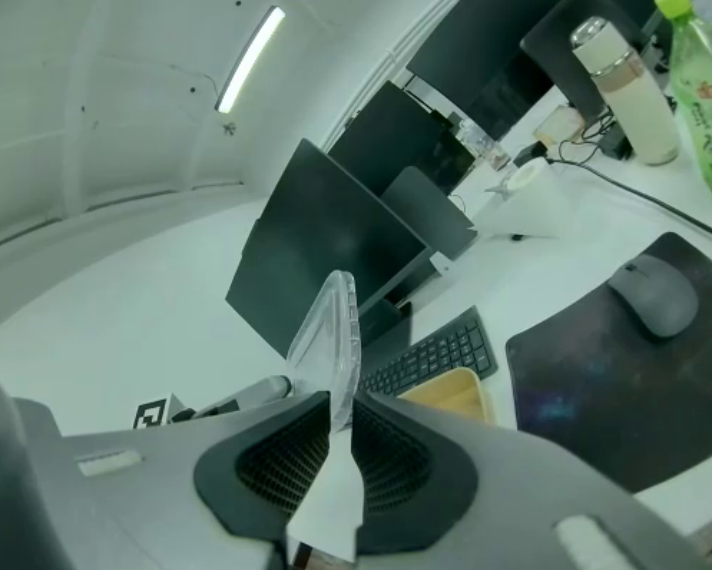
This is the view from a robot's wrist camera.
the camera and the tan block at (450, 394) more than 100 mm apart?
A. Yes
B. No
A
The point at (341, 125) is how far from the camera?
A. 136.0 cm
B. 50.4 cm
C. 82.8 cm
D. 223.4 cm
D
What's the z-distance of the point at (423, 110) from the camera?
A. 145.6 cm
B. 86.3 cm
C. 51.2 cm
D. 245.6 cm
C
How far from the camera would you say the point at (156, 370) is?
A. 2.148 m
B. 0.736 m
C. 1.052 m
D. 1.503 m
C
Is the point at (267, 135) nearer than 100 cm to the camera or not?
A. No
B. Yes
A
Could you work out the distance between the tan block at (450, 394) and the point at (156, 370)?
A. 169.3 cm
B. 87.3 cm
A
